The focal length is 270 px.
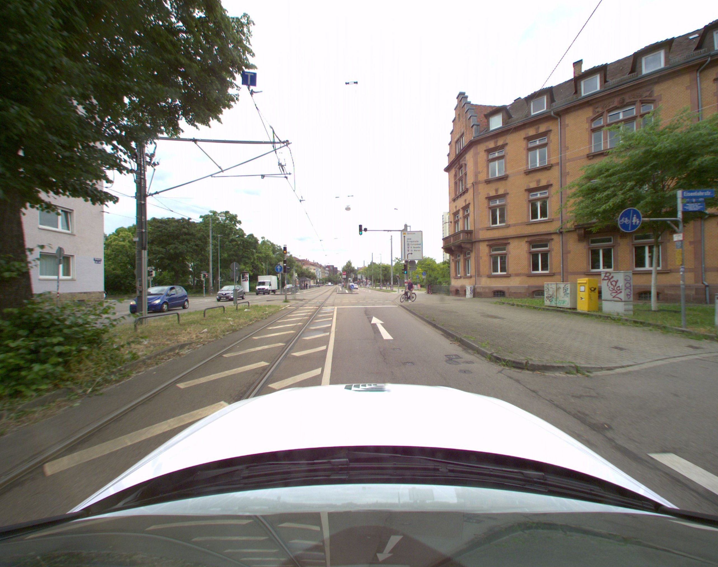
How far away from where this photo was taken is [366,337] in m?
7.48

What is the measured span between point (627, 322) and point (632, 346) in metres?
2.89

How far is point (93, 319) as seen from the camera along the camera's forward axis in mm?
4153

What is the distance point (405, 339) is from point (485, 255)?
1707cm

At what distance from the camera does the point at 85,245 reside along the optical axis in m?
18.4

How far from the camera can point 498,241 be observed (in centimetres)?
2058

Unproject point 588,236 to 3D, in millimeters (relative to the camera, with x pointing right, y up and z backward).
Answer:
(14624, 2930, -16981)

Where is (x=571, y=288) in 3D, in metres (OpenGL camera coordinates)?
(8.55, -0.18, -10.76)

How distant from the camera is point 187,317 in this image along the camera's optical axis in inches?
444

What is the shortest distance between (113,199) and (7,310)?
7.41 ft

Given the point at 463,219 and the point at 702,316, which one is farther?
the point at 463,219

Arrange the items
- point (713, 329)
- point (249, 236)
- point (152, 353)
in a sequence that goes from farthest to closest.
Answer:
point (249, 236) → point (713, 329) → point (152, 353)

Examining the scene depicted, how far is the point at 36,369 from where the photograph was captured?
349cm

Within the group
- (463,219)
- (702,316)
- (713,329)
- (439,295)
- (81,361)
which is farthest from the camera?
(439,295)

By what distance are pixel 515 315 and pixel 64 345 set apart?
38.7 feet

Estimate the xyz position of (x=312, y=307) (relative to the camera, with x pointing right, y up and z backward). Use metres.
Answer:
(-2.81, -1.46, -16.67)

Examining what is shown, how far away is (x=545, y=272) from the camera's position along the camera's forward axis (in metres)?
18.7

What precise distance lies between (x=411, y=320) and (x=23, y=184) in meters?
9.67

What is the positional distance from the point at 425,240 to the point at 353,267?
38.3 meters

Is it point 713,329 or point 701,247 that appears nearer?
point 713,329

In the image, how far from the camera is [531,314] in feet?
33.7

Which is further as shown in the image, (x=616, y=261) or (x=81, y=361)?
(x=616, y=261)

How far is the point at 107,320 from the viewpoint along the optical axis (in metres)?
4.58
